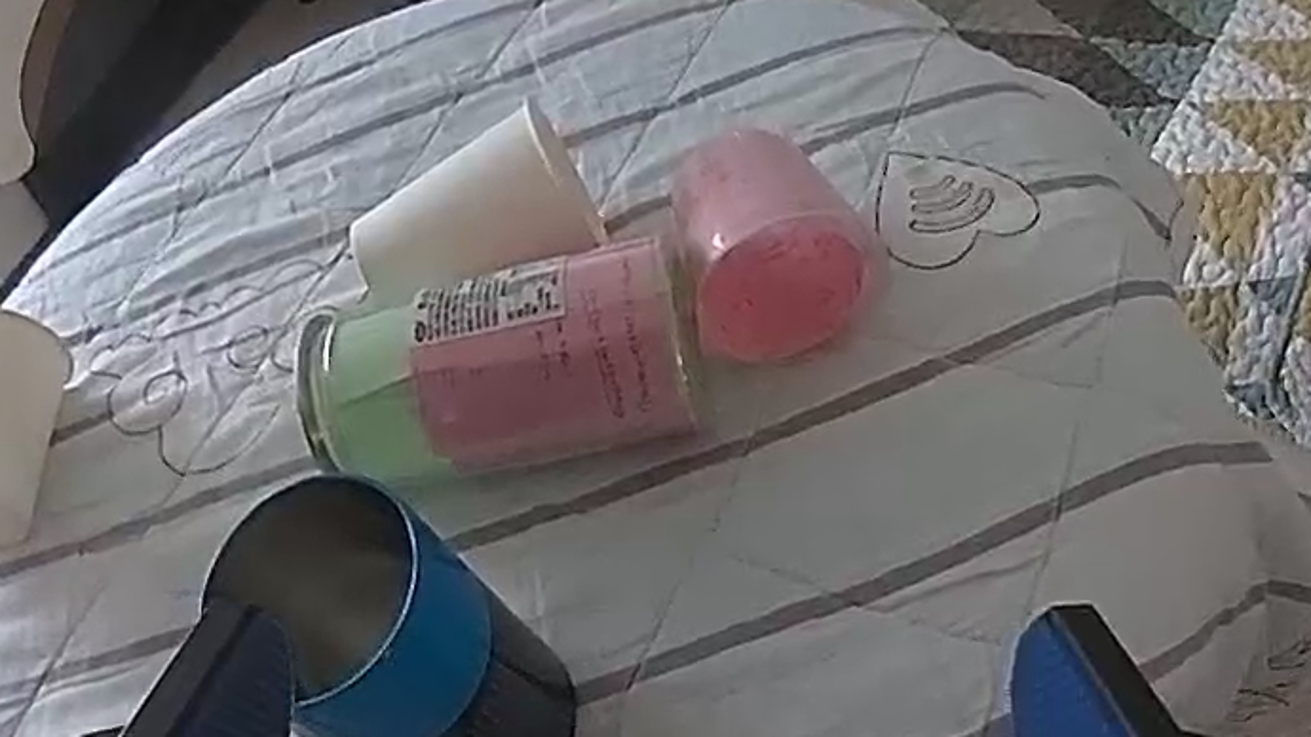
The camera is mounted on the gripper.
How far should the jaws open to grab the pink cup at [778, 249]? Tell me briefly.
Just about 62 millimetres.

